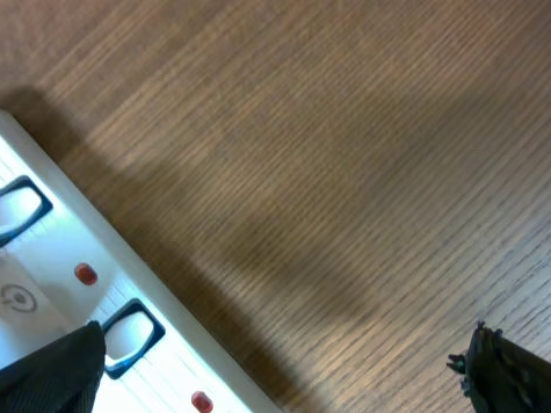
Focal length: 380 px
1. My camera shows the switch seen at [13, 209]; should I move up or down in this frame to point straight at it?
It has to go up to point at the switch seen at [13, 209].
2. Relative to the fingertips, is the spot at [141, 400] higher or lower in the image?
In the image, the spot at [141, 400] appears lower than the fingertips.
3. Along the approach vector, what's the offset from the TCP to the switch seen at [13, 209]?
0.034 m forward.
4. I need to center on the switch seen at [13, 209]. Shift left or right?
Left, that's it.
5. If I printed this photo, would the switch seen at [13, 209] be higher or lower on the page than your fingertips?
In the photo, the switch seen at [13, 209] appears higher than the fingertips.
